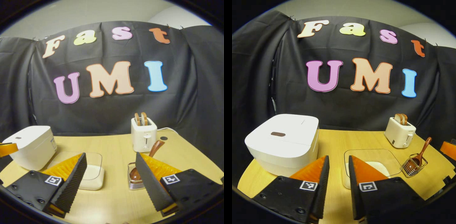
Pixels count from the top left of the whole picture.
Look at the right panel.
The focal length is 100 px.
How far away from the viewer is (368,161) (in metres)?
0.37

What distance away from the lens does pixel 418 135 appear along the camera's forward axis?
707 millimetres

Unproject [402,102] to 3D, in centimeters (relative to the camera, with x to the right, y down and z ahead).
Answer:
(49.6, -9.6, 73.0)

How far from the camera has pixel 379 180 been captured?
0.213ft

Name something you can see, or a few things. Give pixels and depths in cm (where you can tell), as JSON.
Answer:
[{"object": "clear-lidded rice box", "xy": [373, 159]}, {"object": "toaster", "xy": [399, 132], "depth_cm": 48.0}, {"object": "dark button", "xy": [278, 134], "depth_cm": 24.6}, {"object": "wire holder", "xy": [415, 165]}, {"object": "table", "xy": [340, 141], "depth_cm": 57.9}]

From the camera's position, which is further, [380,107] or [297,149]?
[380,107]

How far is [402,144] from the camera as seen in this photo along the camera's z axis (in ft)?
1.56

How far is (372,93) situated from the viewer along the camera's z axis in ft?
2.39

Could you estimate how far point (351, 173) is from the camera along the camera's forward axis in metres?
0.09

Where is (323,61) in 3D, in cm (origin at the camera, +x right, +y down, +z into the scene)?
(-15.1, -44.6, 66.4)

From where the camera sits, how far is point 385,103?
0.75 m

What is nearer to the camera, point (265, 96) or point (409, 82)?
point (265, 96)

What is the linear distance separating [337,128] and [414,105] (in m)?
0.71

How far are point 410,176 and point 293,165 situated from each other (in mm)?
420

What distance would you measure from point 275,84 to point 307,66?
0.30 m

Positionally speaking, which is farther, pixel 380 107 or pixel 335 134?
pixel 380 107

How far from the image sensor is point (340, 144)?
544mm

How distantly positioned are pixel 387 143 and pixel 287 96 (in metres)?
0.84
